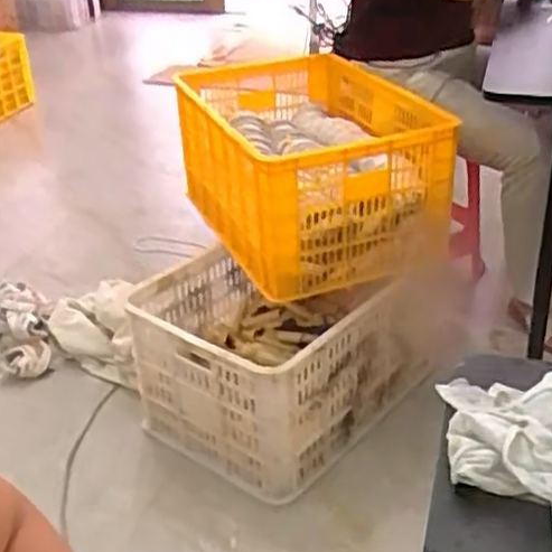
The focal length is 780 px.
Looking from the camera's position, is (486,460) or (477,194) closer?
(486,460)

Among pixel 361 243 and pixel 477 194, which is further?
pixel 477 194

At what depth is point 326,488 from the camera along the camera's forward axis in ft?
4.891

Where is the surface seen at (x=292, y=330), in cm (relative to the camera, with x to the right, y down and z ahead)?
(3.6, 11.7, 166.0)

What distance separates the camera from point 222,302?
1761mm

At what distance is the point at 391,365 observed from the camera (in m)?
1.651

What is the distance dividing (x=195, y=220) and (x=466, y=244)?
3.535 feet

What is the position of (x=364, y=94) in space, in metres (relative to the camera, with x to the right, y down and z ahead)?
(0.205, -0.421, 1.808)

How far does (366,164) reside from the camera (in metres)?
1.576

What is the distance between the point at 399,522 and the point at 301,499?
193 millimetres

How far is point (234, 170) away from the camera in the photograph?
1519 millimetres

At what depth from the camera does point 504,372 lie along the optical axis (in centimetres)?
58.6

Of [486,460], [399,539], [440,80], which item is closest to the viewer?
[486,460]

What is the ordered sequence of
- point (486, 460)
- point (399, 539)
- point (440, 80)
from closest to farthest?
point (486, 460), point (399, 539), point (440, 80)

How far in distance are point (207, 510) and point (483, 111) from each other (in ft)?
3.431

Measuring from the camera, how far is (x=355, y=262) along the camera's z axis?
149.9 centimetres

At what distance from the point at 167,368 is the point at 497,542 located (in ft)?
3.534

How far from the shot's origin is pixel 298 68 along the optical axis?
6.151 feet

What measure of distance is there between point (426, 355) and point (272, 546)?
0.615m

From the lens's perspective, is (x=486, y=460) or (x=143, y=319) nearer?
(x=486, y=460)

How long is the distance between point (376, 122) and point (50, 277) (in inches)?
44.00

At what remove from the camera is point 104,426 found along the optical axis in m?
1.687

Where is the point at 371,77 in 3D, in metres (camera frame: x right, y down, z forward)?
(0.214, -0.446, 1.754)
